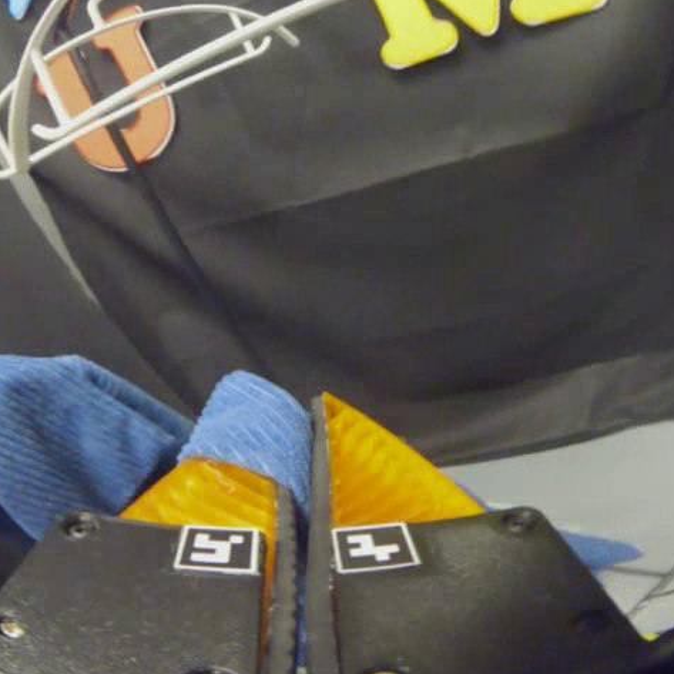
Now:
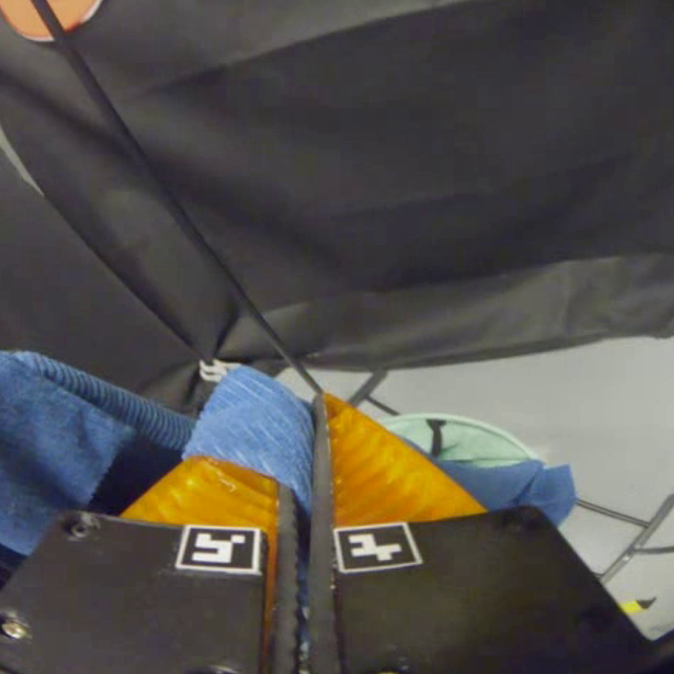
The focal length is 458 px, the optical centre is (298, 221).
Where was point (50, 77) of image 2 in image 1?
[117, 205]
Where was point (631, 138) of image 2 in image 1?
[643, 251]
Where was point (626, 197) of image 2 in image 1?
[640, 302]
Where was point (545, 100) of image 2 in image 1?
[564, 227]
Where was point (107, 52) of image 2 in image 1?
[175, 189]
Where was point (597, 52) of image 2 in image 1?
[609, 179]
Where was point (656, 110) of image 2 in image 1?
[663, 222]
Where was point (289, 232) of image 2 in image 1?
[336, 352]
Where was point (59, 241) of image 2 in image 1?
[119, 354]
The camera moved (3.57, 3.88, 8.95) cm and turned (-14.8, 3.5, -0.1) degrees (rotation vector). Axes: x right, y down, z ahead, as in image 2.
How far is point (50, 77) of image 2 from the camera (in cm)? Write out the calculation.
Same point in image 1: (117, 205)
Lens distortion: too large to triangulate
Estimated depth: about 58.5 cm
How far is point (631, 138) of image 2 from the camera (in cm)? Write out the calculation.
Same point in image 1: (643, 251)
Lens distortion: too large to triangulate
Estimated depth: about 56.2 cm
